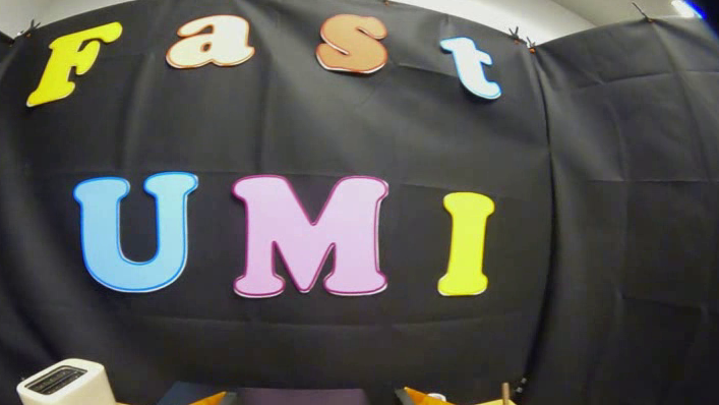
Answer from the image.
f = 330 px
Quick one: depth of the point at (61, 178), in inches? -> 23.7
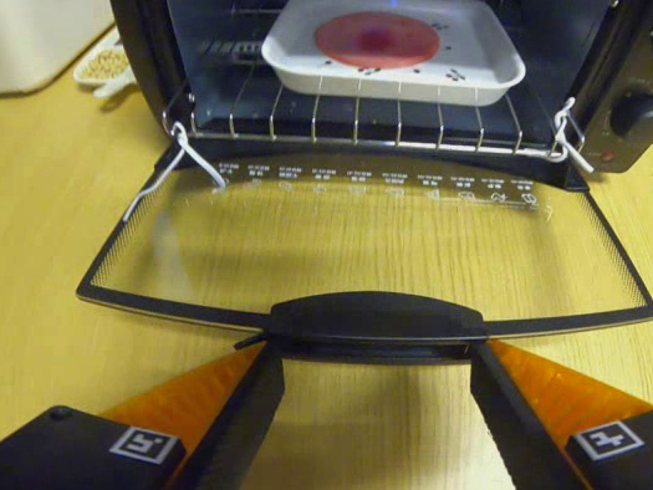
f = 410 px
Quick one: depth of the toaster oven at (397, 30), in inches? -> 8.2
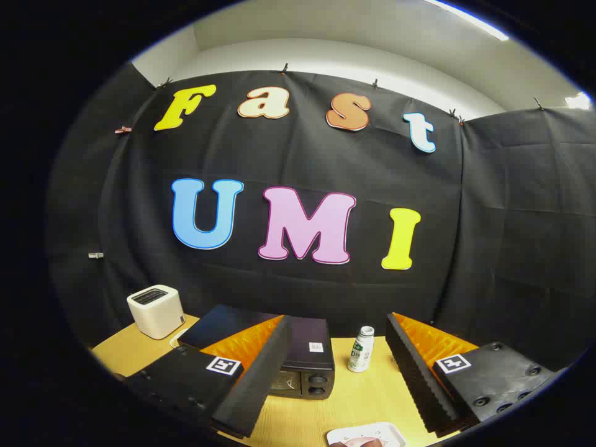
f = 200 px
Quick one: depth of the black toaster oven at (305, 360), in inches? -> 12.0
